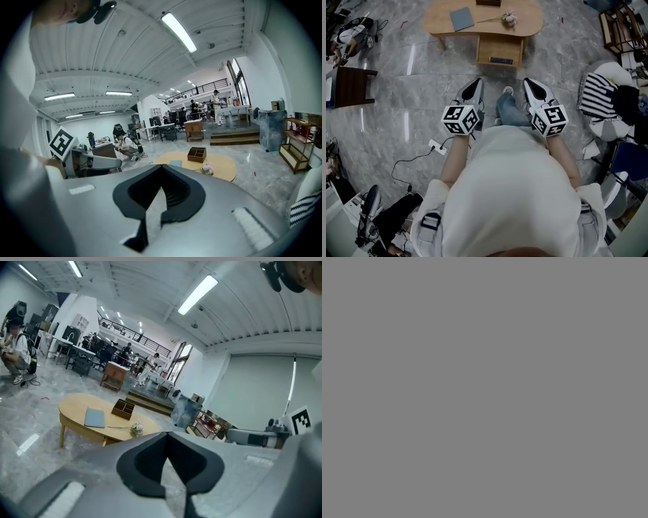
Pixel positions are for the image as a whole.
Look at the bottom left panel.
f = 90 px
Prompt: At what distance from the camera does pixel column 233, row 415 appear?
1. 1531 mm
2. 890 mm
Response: 1

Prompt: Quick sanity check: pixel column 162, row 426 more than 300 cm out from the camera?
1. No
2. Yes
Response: 1

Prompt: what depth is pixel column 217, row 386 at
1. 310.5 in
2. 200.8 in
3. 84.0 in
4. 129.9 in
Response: 3

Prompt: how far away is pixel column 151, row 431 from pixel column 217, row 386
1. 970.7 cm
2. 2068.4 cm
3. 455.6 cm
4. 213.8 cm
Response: 4

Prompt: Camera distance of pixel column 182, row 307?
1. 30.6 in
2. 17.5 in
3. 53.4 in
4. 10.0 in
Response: 3

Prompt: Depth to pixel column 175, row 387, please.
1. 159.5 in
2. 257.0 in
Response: 1

